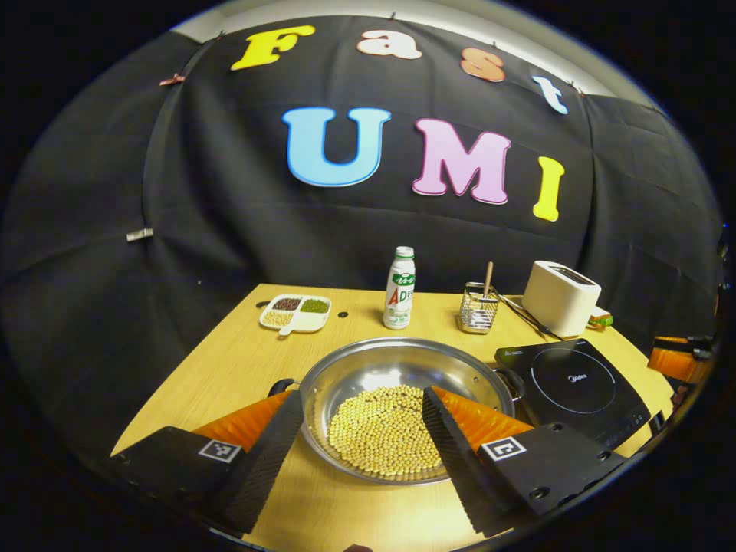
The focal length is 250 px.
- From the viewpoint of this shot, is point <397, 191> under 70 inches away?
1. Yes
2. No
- 1.
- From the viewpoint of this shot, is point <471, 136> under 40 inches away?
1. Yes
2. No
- 1.
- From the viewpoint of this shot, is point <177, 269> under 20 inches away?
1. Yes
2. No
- 2.
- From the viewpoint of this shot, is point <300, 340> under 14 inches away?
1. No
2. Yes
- 1.
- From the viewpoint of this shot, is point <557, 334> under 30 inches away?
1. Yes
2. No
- 1.
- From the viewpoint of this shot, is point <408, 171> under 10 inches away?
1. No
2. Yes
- 1.
